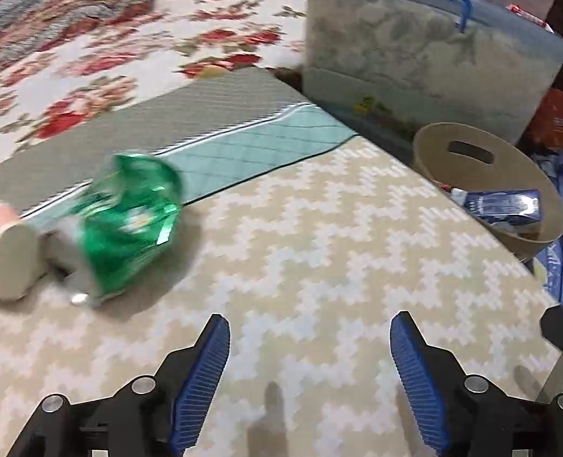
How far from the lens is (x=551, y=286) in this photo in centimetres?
43.4

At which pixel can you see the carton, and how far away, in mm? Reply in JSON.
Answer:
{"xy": [504, 205], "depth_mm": 340}

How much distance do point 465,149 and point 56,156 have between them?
534 mm

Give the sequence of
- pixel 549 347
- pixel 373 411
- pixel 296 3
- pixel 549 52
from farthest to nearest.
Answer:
pixel 296 3 > pixel 549 52 > pixel 549 347 > pixel 373 411

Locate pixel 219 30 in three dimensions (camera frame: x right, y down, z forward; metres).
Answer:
(-0.186, -0.562, 0.812)

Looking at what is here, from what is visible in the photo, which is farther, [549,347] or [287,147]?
[287,147]

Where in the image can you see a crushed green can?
(125, 224)

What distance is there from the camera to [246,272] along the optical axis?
0.214 metres

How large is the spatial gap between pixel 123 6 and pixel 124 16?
5.5cm

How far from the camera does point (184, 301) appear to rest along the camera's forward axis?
195 mm

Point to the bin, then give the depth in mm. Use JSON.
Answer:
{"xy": [438, 148], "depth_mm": 409}

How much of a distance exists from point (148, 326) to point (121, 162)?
10.8 centimetres

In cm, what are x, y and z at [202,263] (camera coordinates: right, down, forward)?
(-5.3, 2.3, 21.7)

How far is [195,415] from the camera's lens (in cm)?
7.6

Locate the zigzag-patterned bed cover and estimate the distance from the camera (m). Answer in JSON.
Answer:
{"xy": [320, 256], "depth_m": 0.227}

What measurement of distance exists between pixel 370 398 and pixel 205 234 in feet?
0.506

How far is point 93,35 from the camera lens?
92.9 centimetres

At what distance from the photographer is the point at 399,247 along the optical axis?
0.236 metres

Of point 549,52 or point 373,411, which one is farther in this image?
point 549,52

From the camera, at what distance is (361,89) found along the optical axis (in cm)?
51.2

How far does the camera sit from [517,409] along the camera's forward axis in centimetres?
5.9
